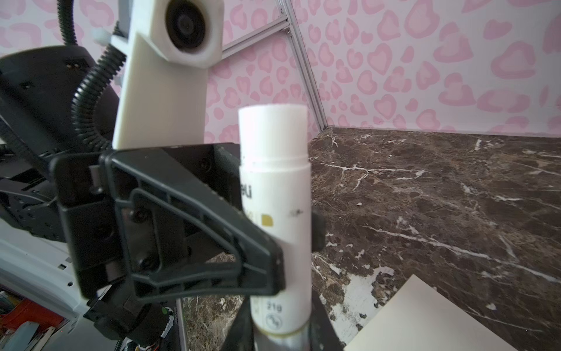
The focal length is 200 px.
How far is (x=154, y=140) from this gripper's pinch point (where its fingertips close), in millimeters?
102

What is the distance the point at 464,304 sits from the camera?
23.8 cm

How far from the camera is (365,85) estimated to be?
24.71 inches

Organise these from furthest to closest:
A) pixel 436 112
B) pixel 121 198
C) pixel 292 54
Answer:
1. pixel 292 54
2. pixel 436 112
3. pixel 121 198

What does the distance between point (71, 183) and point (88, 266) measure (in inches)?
1.38

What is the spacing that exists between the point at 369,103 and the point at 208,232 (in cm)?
71.3

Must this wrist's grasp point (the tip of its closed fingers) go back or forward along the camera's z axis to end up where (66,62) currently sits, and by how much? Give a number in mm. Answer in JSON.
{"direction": "forward", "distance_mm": 30}

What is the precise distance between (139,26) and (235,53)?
0.664 m

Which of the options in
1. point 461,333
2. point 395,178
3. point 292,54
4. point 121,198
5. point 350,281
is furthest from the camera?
point 292,54

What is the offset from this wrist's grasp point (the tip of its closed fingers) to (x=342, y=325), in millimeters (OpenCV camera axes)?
(90, 145, 181)

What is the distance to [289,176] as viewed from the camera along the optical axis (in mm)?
61

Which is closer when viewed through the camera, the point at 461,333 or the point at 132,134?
the point at 132,134

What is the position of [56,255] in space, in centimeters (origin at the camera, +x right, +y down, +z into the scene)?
(-32.1, 10.7, 28.3)

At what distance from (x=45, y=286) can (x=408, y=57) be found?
81.0 cm

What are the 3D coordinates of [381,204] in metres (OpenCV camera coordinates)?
(0.210, 0.055, 0.402)

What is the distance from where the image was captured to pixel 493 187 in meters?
0.330

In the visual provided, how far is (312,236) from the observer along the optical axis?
0.081 meters

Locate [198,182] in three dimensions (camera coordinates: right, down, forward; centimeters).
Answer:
(-3.1, 0.2, 7.7)

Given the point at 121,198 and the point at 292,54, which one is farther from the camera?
the point at 292,54

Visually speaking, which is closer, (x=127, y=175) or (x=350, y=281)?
(x=127, y=175)

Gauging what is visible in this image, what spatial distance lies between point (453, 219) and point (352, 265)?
0.579ft

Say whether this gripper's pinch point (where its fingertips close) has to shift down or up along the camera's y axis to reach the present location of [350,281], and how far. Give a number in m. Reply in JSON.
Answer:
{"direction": "down", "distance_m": 0.107}

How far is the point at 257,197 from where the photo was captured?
6.3 cm

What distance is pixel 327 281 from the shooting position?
331 mm

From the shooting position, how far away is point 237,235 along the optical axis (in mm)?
61

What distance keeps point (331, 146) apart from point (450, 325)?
51.7cm

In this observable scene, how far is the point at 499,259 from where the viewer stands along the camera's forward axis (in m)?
0.256
